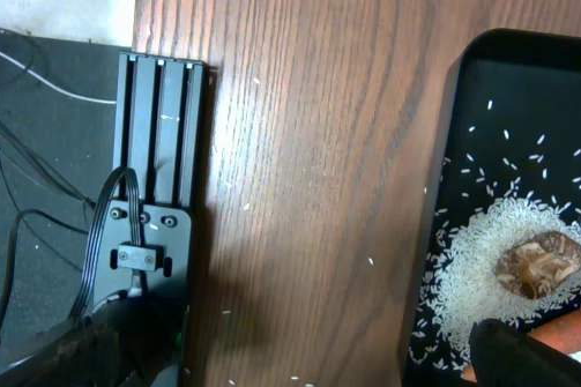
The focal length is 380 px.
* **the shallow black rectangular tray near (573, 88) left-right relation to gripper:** right
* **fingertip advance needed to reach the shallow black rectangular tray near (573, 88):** 213 mm
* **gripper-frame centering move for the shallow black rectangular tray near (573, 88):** right: 204 mm; up: 32 mm
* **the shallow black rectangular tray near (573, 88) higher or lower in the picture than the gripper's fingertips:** higher
